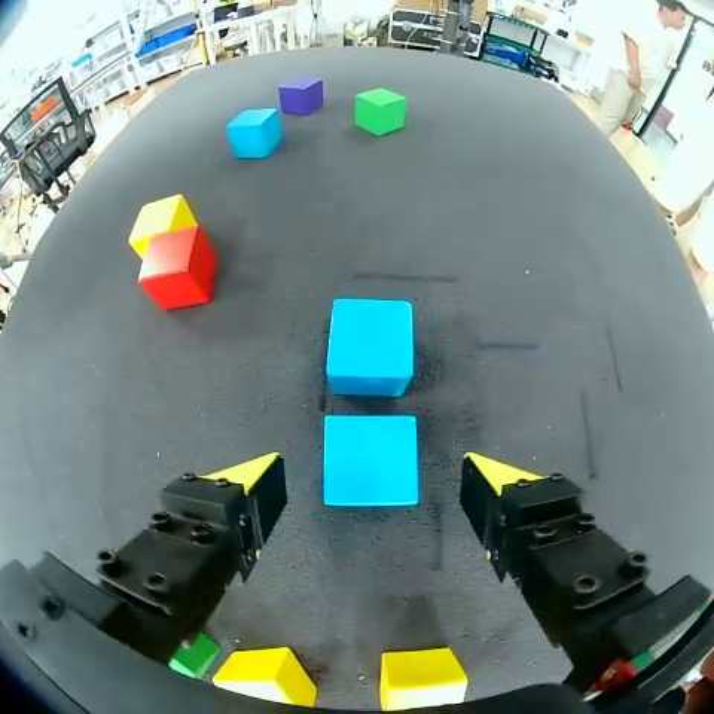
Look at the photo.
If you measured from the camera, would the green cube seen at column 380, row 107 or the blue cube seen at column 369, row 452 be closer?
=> The blue cube.
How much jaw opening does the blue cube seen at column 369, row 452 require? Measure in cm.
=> 3.0 centimetres.
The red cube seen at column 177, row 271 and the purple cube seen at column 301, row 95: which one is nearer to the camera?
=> The red cube.
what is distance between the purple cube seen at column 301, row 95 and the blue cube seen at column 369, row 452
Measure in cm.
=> 28.4 centimetres.
